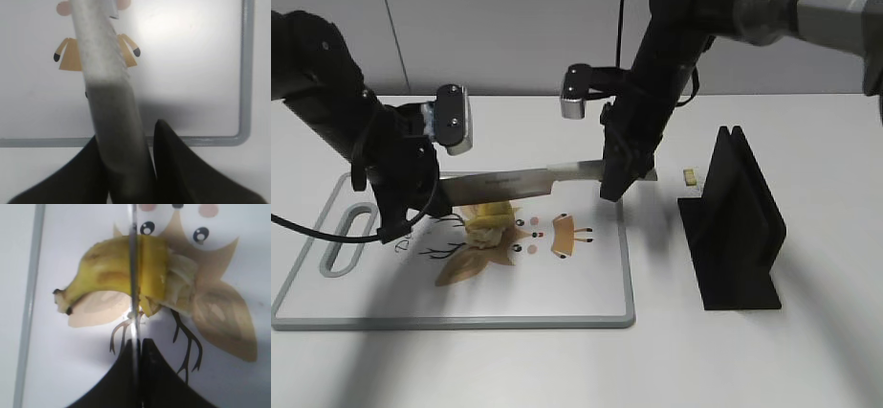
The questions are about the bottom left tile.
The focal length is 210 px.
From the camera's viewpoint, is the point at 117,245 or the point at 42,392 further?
the point at 42,392

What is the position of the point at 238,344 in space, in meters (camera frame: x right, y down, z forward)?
(0.067, 0.030, 0.138)

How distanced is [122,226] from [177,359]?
0.099 meters

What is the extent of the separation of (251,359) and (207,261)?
0.070 metres

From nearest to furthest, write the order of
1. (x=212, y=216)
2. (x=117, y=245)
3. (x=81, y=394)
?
(x=117, y=245), (x=212, y=216), (x=81, y=394)

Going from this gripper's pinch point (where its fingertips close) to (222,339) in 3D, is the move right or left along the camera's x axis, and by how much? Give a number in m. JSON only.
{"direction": "right", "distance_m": 0.055}

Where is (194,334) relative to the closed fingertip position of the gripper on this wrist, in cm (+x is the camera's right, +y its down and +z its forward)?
(3.7, -0.9, 2.2)

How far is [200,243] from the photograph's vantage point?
13.8 cm

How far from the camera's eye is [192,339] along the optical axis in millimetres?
142

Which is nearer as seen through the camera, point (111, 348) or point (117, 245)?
point (117, 245)

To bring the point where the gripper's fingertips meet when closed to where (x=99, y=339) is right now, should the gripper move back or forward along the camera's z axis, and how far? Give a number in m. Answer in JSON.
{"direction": "forward", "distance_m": 0.031}

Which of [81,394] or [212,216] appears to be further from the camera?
[81,394]

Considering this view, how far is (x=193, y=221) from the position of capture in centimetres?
13.7

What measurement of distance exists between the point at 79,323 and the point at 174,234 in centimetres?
9.2

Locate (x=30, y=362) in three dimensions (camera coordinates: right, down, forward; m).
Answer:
(-0.082, 0.049, 0.160)

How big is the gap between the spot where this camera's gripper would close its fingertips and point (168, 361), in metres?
0.033

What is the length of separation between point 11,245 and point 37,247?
0.022 m

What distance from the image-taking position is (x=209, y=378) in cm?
14.2

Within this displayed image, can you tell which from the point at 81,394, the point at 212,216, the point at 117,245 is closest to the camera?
the point at 117,245

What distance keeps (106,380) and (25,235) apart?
0.430 ft

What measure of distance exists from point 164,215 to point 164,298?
60 mm

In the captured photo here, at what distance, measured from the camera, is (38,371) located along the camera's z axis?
0.525ft

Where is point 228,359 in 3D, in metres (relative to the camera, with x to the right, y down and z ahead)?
(0.061, 0.040, 0.140)

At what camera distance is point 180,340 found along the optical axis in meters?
0.143

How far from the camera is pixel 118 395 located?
67 millimetres

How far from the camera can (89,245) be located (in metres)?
0.148

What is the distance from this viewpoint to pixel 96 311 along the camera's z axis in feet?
0.491
